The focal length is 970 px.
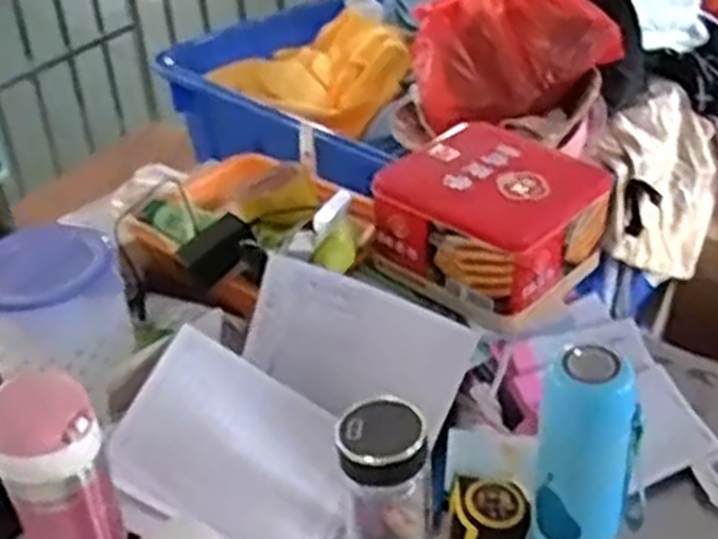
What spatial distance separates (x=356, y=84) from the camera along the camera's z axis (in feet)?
5.12

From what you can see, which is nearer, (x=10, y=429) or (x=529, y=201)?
(x=10, y=429)

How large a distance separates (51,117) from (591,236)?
1991 mm

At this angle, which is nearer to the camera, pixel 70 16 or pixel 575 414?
pixel 575 414

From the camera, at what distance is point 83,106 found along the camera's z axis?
2711 millimetres

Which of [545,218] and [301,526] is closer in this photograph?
[301,526]

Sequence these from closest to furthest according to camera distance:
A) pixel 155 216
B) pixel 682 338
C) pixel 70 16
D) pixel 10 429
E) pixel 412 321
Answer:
pixel 10 429 < pixel 412 321 < pixel 155 216 < pixel 682 338 < pixel 70 16

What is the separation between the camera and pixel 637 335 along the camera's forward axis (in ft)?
3.12

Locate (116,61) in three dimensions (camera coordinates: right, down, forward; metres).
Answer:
(-0.688, -0.592, 2.824)

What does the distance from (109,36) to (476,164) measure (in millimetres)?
2095

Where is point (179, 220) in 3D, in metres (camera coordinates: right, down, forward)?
(-0.193, -0.053, 1.065)

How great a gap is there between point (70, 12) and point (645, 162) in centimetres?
184.8

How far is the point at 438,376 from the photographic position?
0.87m

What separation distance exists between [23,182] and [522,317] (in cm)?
191.6

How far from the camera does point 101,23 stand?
2.79 m

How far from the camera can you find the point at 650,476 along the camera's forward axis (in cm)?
84.0

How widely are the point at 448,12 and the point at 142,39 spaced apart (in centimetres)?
172.2

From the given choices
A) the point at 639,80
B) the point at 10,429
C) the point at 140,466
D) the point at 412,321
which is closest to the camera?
the point at 10,429

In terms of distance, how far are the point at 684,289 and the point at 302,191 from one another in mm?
791

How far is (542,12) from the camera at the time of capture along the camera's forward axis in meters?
1.23

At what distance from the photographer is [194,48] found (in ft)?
6.59

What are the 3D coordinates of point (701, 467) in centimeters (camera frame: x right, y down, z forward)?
(30.6, 17.7, 83.9)

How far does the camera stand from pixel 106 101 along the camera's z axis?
2.78 m
